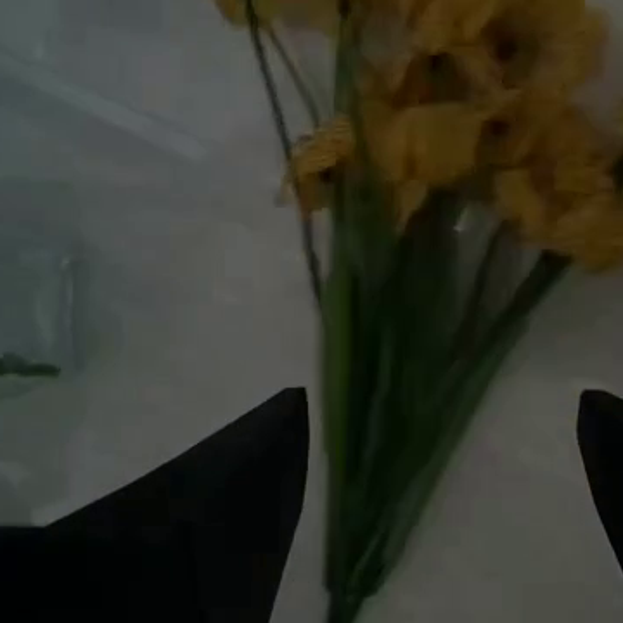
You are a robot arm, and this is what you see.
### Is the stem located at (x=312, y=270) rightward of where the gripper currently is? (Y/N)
N

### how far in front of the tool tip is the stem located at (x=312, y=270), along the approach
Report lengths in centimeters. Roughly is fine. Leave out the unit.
7

